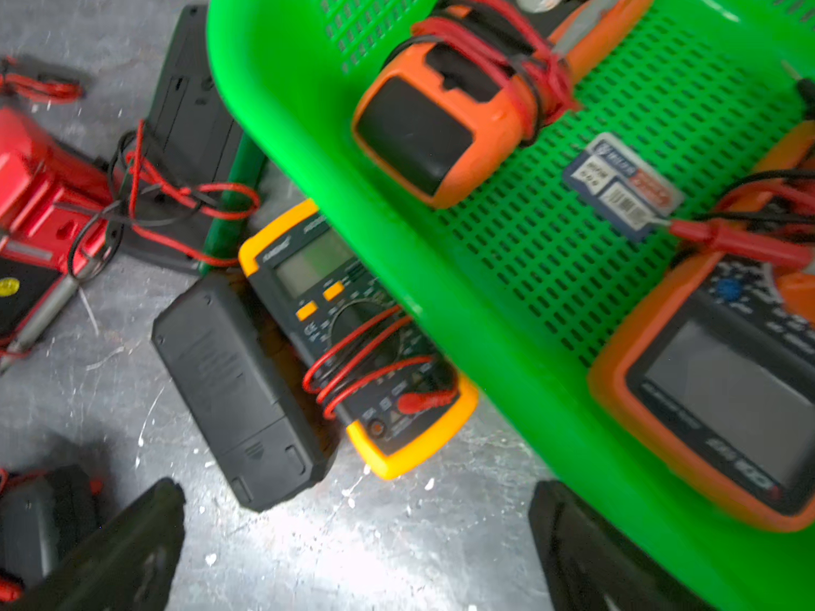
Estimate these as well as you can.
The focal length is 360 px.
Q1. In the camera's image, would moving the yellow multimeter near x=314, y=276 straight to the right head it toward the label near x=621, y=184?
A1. Yes.

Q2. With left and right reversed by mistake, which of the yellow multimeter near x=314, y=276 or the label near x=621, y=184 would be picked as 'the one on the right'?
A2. The yellow multimeter.

